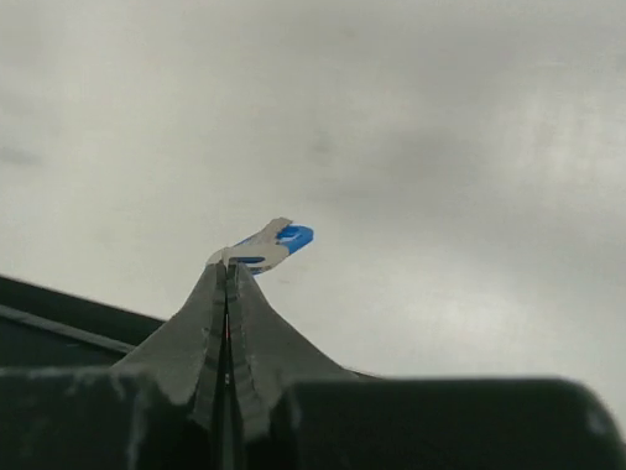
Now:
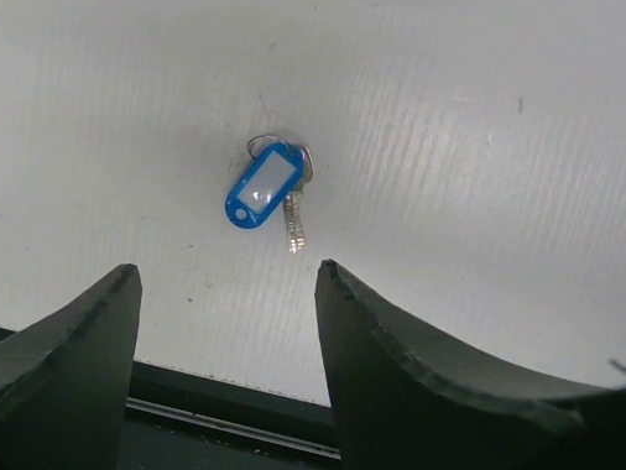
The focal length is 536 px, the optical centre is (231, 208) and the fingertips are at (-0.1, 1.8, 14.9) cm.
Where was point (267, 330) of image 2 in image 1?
[359, 311]
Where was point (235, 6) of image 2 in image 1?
out of view
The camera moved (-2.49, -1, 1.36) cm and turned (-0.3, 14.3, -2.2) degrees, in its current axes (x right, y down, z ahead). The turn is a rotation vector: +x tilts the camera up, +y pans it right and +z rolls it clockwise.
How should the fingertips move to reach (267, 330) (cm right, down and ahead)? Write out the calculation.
In image 1: (359, 311)
Lens distortion: small
Without the rotation = (359, 311) rotated by (0.3, -14.3, 2.2) degrees = (219, 308)
Disparity in x = 219 - 267 = -48 px
Pixels from centre = 219 - 231 = -12 px
Depth = (focal length · move right - pixels from centre · move ahead) / disparity = (536 · (-2.49) - (-12) · 1.36) / (-48) = (-1334.64 - (-16.32)) / (-48) = -1318.32 / (-48) = 27.5 cm
Right of the camera = (x - centre x) · depth / focal length = (267 - 231) · 27.5 / 536 = 1.8 cm
Down from the camera = (y - centre y) · depth / focal length = (330 - 208) · 27.5 / 536 = 6.3 cm
From the fingertips = (right, down, depth) - fingertips = (1.8, 6.3, 27.5) - (-0.1, 1.8, 14.9) = (1.9, 4.5, 12.6) cm
Is that point where the fingertips would close? no
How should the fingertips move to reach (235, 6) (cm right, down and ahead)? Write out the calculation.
In image 1: out of view, so can't triangulate
Estimated depth ≈ 25.0 cm
Right of the camera = (x - centre x) · depth / focal length = (235 - 231) · 25.0 / 536 = 0.2 cm
Down from the camera = (y - centre y) · depth / focal length = (6 - 208) · 25.0 / 536 = -9.4 cm
From the fingertips = (right, down, depth) - fingertips = (0.2, -9.4, 25.0) - (-0.1, 1.8, 14.9) = (0.3, -11.2, 10.1) cm
Is that point where the fingertips would close? no
